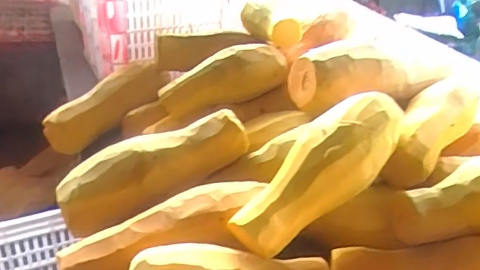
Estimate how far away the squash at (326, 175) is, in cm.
64.5
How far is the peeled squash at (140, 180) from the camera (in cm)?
78.4
